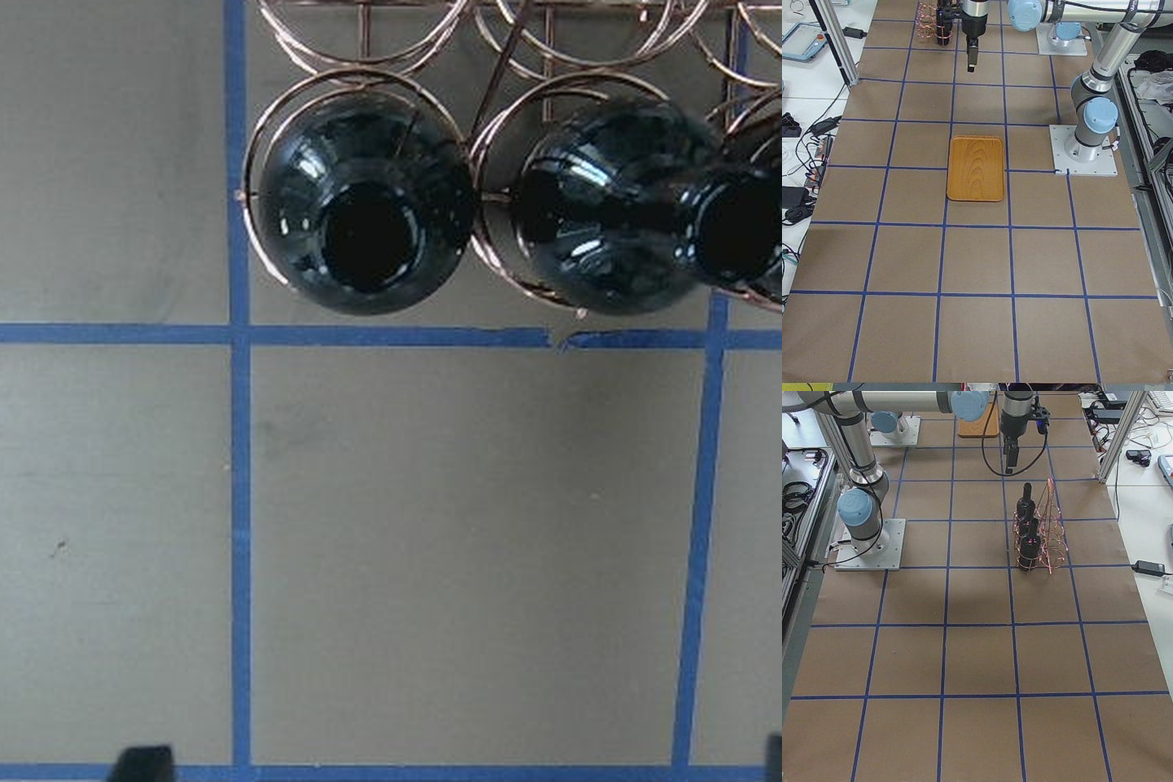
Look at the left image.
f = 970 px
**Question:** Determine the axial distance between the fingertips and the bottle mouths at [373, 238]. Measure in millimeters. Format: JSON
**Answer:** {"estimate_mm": 74}

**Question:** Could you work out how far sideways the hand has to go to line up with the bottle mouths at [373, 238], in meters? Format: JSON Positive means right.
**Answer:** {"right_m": -0.016}

